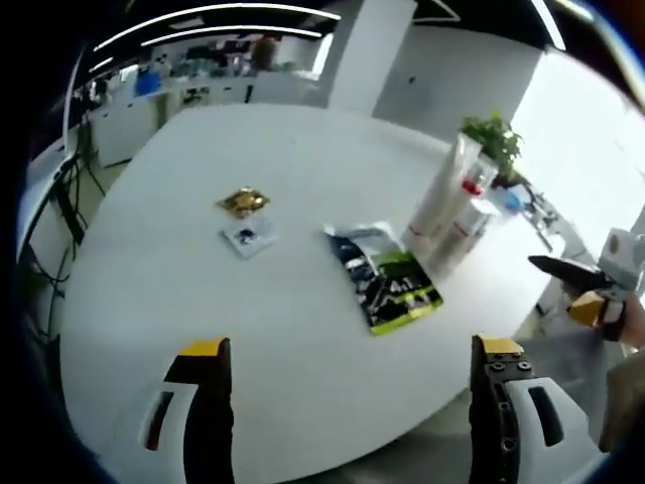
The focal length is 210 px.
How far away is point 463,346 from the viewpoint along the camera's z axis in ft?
0.734

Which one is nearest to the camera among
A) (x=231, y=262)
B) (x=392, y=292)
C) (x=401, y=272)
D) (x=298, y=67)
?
(x=231, y=262)

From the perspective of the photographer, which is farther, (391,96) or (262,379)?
(391,96)

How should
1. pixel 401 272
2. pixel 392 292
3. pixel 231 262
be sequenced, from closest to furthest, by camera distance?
pixel 231 262 < pixel 392 292 < pixel 401 272

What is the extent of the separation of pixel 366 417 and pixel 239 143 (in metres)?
0.564

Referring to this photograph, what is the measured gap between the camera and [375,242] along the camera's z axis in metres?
0.305

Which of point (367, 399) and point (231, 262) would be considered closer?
point (367, 399)

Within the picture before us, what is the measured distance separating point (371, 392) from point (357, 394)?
0.014m

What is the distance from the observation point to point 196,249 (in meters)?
0.216

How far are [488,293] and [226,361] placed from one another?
384 mm

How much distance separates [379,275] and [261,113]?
0.763 m

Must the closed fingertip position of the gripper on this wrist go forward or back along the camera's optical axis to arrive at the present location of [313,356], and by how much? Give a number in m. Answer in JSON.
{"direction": "forward", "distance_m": 0.056}

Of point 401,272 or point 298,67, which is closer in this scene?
point 401,272

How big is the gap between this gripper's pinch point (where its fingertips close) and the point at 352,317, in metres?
0.098

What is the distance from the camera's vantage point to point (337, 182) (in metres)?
0.403

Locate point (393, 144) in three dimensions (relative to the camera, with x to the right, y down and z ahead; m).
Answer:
(0.192, -0.396, 0.735)

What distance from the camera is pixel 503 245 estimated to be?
0.459m

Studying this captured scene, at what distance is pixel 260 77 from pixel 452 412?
1.439 metres

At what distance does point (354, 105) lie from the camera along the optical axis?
2.380m

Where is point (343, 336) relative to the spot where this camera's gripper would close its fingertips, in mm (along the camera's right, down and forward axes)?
(2, 37, 77)

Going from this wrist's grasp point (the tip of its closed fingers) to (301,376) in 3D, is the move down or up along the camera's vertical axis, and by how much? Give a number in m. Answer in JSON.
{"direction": "down", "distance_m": 0.063}

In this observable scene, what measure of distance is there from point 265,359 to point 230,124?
0.664m

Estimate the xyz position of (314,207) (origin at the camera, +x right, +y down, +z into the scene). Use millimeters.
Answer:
(-44, -64, 329)

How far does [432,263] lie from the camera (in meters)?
0.301

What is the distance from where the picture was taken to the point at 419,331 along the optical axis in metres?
0.227

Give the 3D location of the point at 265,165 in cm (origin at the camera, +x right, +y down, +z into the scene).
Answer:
(-15.4, -16.3, 38.2)

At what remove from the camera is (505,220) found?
23.96 inches
